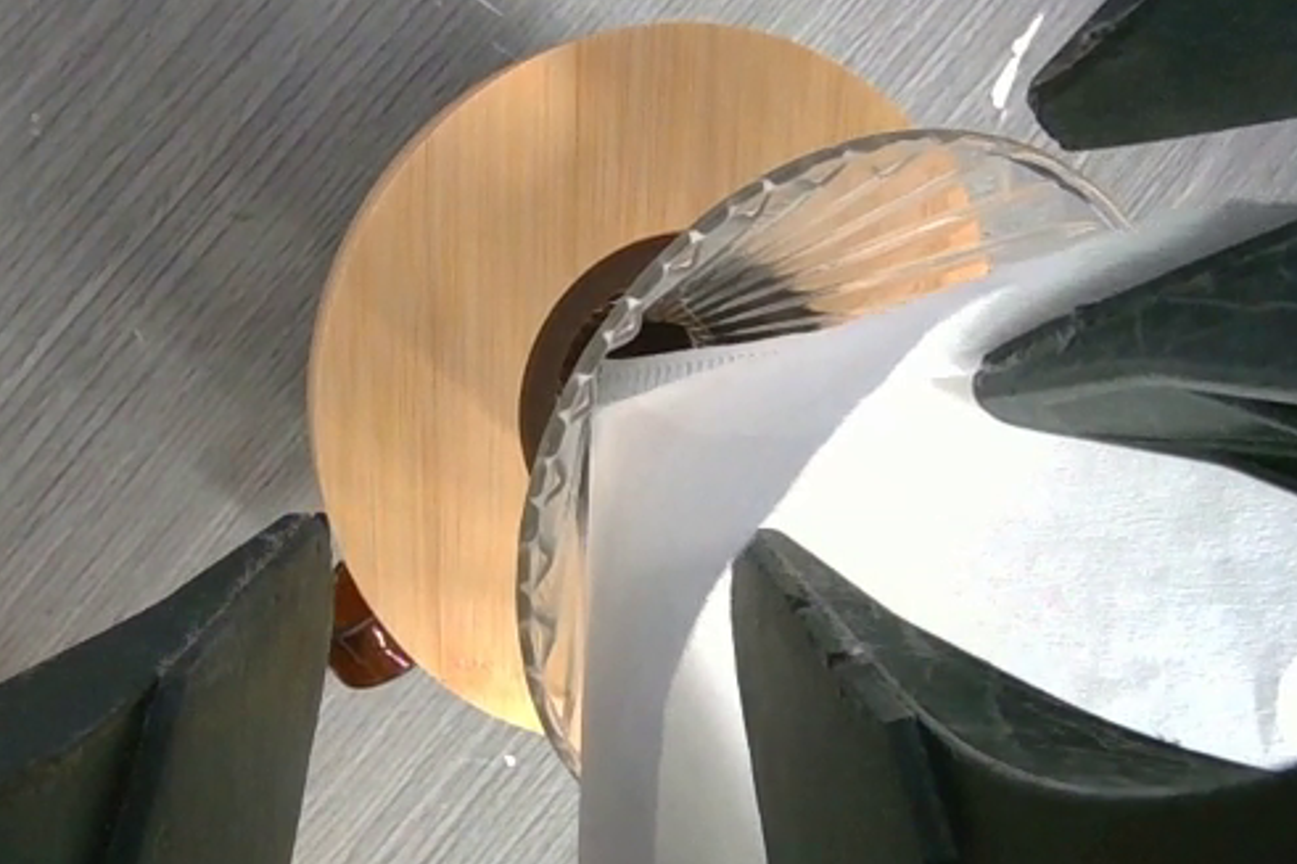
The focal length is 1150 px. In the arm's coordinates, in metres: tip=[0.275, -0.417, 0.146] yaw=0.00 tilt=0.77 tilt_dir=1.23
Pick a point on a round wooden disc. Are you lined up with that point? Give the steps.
Round wooden disc: at (614, 133)
Going straight down, the gripper lands at: (469, 491)
Offset right in the image ≈ 0.022 m
Offset up in the image ≈ 0.055 m
Image right, in the arm's axes = (cos(yaw), sin(yaw)) = (cos(0.00), sin(0.00)) = (1.000, 0.000)
Image up, in the arm's axes = (-sin(yaw), cos(yaw)) = (0.000, 1.000)
Move = offset right × image right + offset up × image up = 0.022 × (1.000, 0.000) + 0.055 × (0.000, 1.000) = (0.022, 0.055) m
Goal = tip + move = (0.275, -0.417) + (0.022, 0.055) = (0.297, -0.362) m
Distance to move = √(0.022² + 0.055²) = 0.059 m
Lined up (within 0.02 m)? 0.059 ≥ 0.02, so no
